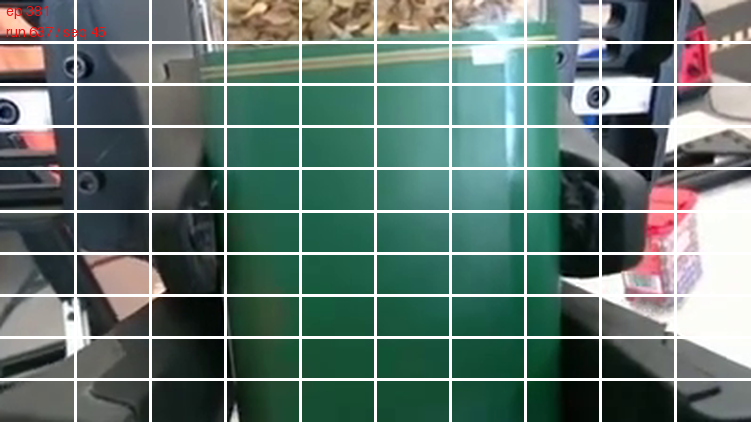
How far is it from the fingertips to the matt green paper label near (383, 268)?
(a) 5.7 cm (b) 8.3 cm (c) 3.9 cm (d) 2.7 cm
c
